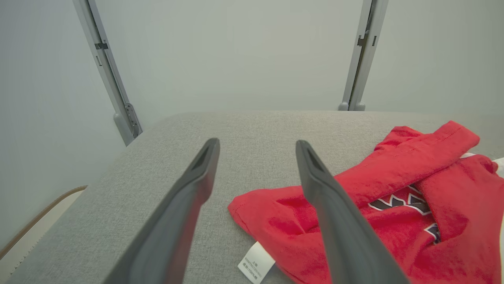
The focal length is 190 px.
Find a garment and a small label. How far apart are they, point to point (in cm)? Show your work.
Garment: pixel (438, 236), depth ≈ 18.3 cm
Small label: pixel (256, 263), depth ≈ 18.8 cm
Difference in the image plane ≈ 18.4 cm
Depth difference = 18.8 - 18.3 = 0.5 cm
Straight-line distance = sqrt(difference in the image plane^2 + depth difference^2) = sqrt(18.4^2 + 0.5^2) = 18.4 cm
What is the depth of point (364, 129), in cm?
37.8
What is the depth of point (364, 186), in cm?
21.7
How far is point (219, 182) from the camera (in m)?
0.274
